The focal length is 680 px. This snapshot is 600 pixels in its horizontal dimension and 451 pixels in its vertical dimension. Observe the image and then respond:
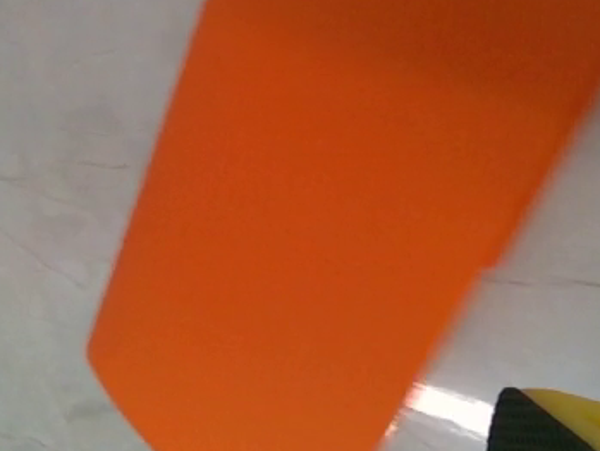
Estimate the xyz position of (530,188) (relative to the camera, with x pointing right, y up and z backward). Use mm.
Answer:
(50, 8, -156)

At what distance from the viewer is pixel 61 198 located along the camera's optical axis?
0.700 feet

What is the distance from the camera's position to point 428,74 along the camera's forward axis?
0.158 m

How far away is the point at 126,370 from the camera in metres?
0.218

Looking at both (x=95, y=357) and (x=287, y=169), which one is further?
(x=95, y=357)

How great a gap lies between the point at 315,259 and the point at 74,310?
92 mm

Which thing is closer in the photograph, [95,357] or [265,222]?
[265,222]

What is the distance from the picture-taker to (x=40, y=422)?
0.795 ft

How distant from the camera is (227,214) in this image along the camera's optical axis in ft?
0.619

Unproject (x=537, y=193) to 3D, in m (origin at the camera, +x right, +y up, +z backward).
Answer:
(0.051, 0.007, -0.156)

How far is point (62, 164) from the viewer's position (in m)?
0.210

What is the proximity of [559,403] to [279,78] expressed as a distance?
0.108 metres

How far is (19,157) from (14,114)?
1.5 centimetres

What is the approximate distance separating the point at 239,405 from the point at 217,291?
3.5 cm

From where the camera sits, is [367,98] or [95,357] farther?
[95,357]

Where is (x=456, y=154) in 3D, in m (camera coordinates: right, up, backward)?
(0.035, 0.017, -0.160)

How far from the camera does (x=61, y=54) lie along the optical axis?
7.86 inches

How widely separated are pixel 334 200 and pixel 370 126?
0.021 m

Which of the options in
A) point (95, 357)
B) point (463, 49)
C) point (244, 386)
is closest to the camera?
point (463, 49)

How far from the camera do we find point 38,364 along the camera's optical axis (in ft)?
0.773

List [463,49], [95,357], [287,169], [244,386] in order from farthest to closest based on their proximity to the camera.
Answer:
[95,357]
[244,386]
[287,169]
[463,49]

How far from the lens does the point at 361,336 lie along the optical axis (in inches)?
7.13

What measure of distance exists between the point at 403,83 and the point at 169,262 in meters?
0.087
